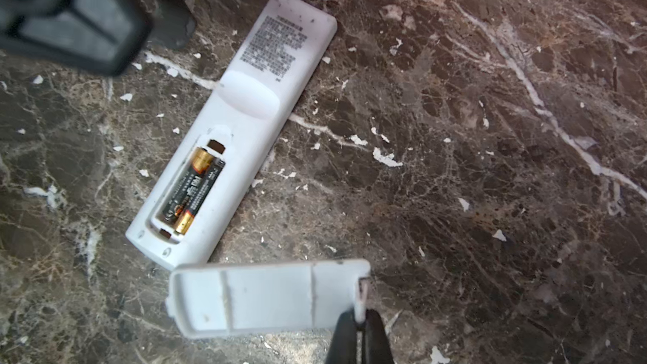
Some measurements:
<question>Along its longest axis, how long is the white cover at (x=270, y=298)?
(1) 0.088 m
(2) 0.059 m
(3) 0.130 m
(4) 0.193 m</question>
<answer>2</answer>
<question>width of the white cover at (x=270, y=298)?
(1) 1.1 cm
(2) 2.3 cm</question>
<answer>2</answer>
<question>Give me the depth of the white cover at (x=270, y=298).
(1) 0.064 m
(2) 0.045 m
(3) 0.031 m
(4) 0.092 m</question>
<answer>4</answer>
